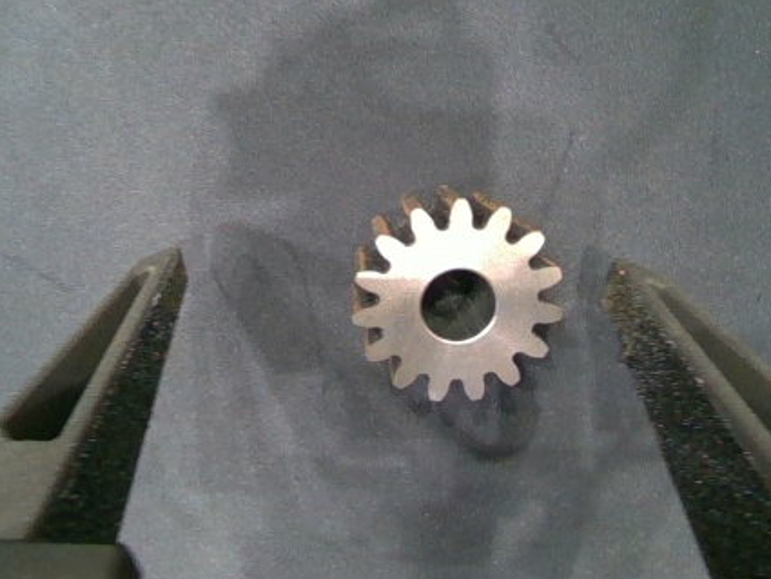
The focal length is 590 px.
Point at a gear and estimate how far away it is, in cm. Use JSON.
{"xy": [448, 309], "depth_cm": 13.3}
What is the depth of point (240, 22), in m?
0.127
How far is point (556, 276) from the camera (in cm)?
11.9
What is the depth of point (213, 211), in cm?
13.8
